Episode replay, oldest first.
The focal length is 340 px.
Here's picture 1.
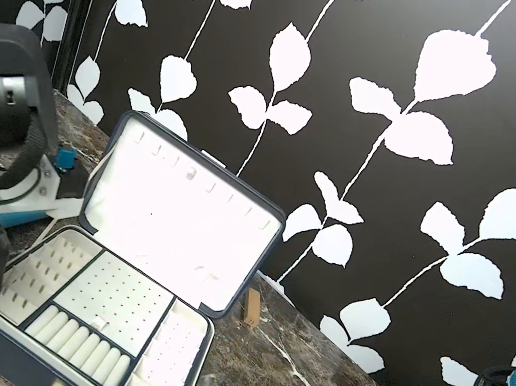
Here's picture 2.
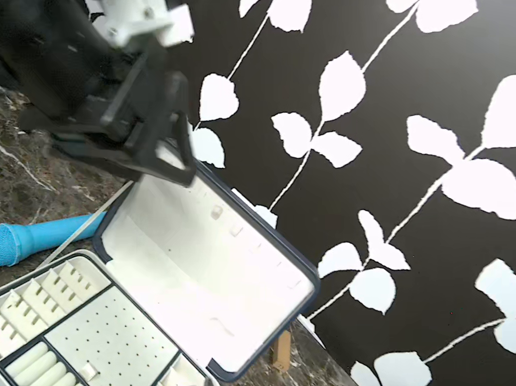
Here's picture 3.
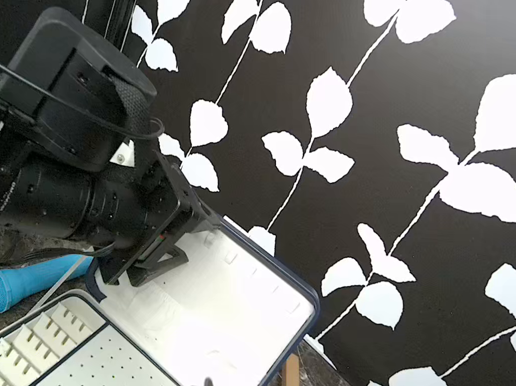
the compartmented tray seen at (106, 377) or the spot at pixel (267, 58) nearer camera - the compartmented tray seen at (106, 377)
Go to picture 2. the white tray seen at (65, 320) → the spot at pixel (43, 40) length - 0.26 metres
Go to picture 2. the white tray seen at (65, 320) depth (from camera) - 0.30 metres
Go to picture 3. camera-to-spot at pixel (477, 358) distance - 0.55 metres
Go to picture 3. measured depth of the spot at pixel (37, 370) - 0.28 metres
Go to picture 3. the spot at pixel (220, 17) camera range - 0.67 metres
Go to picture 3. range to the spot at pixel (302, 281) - 0.35 metres
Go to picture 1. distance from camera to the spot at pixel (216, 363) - 0.46 metres
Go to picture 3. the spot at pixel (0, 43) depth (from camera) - 0.58 metres
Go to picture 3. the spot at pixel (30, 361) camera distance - 0.28 metres
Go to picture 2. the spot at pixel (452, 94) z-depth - 0.55 metres
